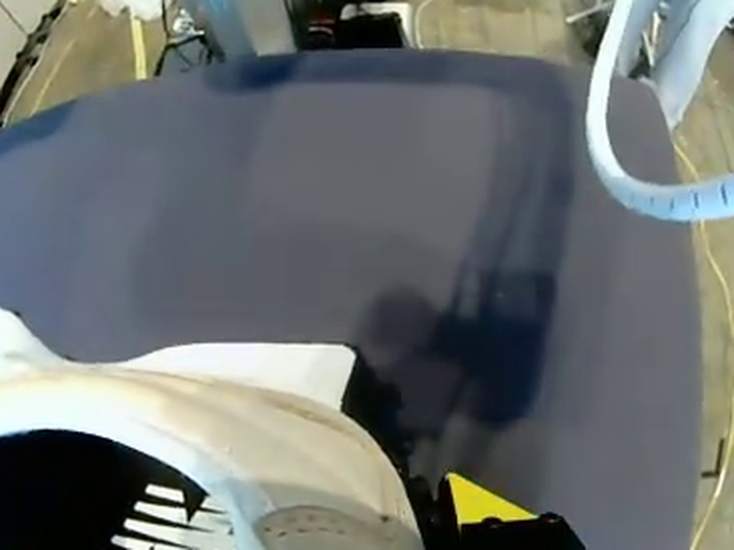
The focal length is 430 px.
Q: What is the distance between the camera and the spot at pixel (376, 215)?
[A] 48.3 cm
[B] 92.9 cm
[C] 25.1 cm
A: A
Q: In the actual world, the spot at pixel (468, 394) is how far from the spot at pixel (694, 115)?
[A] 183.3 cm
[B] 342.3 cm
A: A
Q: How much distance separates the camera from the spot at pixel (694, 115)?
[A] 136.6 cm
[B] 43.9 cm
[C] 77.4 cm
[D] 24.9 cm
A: A
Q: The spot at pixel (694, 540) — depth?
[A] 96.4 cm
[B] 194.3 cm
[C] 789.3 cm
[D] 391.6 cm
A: A
